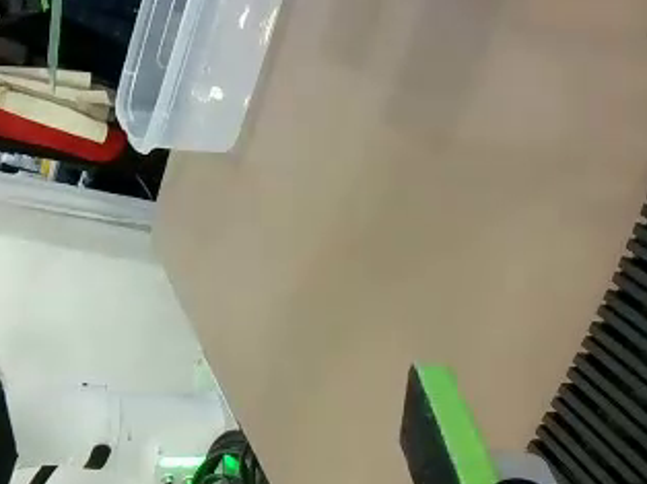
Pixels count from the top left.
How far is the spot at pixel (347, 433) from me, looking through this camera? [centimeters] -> Roughly 50.8 cm
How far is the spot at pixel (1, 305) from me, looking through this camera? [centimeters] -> Roughly 190.4 cm
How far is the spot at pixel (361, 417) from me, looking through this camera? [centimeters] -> Roughly 49.6 cm
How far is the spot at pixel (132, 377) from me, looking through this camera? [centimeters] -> Roughly 213.5 cm
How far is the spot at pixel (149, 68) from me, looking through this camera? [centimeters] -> Roughly 85.8 cm
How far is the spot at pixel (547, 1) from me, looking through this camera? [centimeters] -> Roughly 39.7 cm
